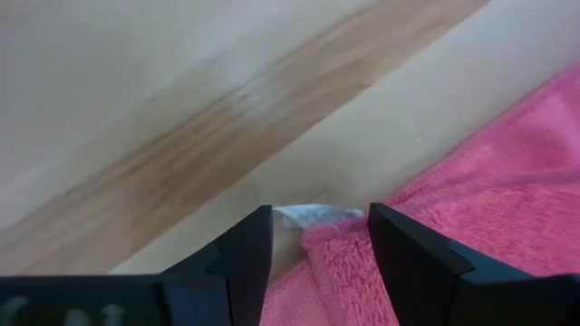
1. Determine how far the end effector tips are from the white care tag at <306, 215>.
6 millimeters.
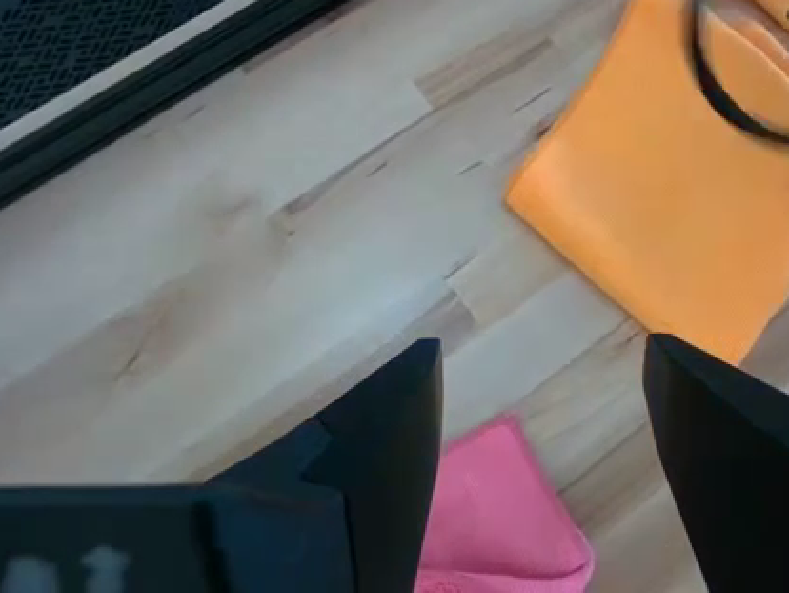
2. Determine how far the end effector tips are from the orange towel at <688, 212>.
288 millimeters.
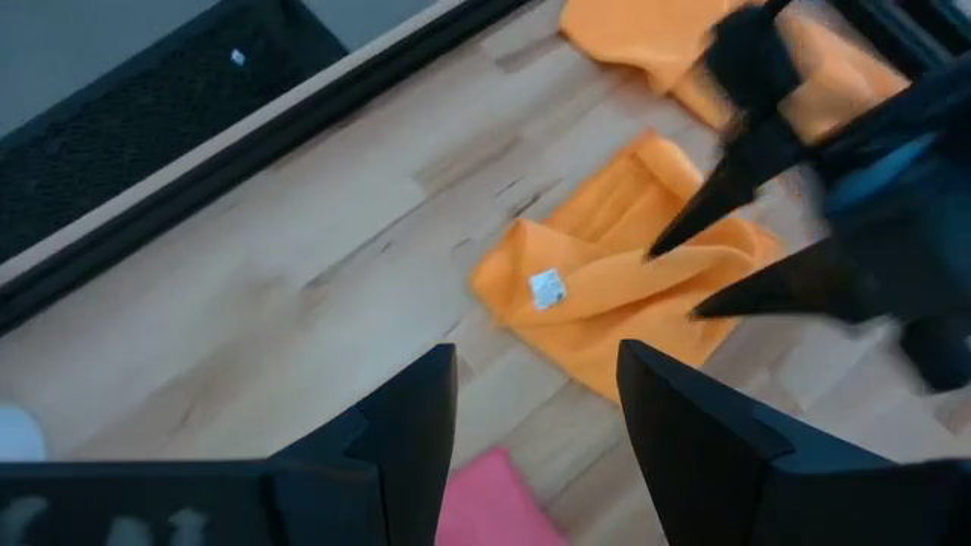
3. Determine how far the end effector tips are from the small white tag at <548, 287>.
246 millimeters.
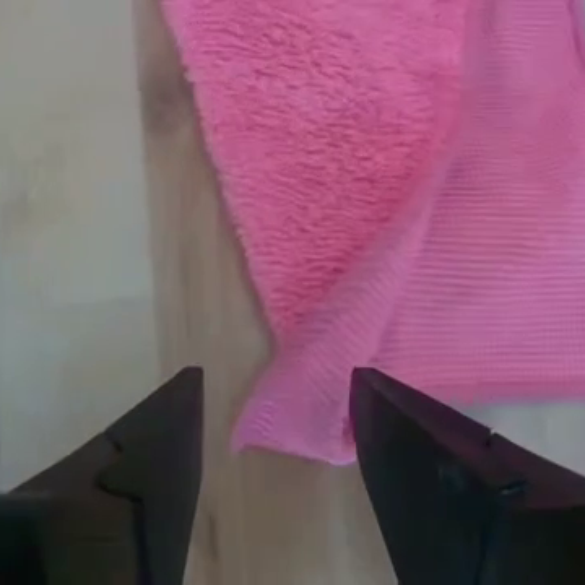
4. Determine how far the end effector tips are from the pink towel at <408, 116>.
93 millimeters.
